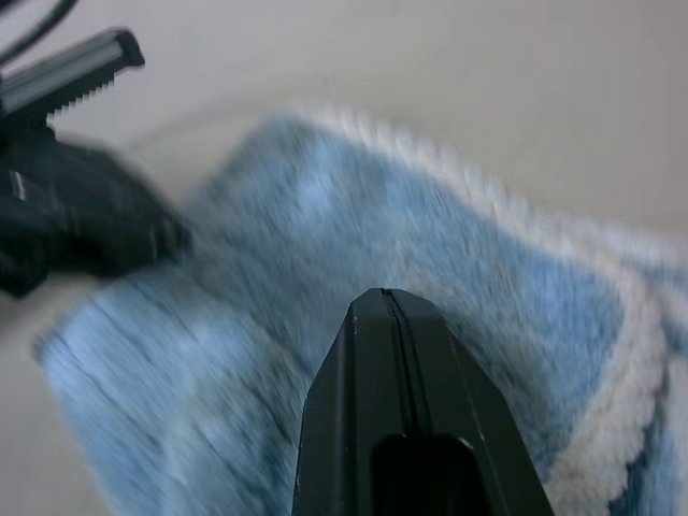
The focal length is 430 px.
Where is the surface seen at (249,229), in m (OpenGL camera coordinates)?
(-0.025, 0.008, -0.119)

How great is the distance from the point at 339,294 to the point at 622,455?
2.53 inches

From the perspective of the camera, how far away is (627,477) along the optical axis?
73 millimetres

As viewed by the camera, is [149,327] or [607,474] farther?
[149,327]

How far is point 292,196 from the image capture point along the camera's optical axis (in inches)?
4.78

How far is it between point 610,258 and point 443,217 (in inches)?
1.50

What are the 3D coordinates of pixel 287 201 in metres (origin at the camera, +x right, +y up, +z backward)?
(-0.015, 0.016, -0.121)

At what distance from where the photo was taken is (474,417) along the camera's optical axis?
61 millimetres

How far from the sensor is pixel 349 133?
126mm

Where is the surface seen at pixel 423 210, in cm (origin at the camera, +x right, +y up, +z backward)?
(2.2, 1.2, -11.2)

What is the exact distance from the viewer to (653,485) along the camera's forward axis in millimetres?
72

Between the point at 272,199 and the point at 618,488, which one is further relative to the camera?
the point at 272,199

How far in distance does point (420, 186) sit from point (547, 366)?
54 millimetres

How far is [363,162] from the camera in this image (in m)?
0.123

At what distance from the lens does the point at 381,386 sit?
0.064 meters

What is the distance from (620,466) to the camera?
74 mm

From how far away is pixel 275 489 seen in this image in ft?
0.235

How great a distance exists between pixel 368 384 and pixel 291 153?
0.270 ft

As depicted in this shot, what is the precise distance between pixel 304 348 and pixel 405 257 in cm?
3.4

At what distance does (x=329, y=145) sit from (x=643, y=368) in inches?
3.66

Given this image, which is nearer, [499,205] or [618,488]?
[618,488]
